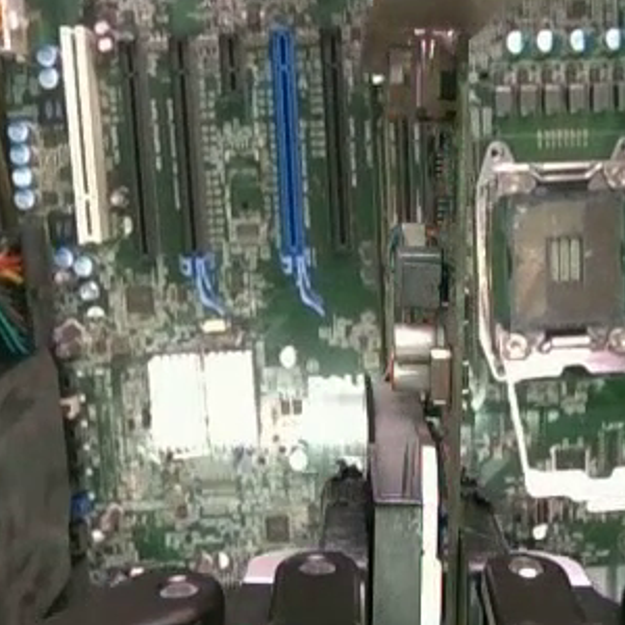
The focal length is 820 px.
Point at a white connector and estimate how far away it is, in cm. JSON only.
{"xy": [73, 40], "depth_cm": 32.4}
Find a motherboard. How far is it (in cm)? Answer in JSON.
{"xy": [205, 157], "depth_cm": 34.2}
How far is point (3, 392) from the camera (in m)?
0.280
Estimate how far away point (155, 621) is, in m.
0.091
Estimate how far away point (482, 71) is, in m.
0.343
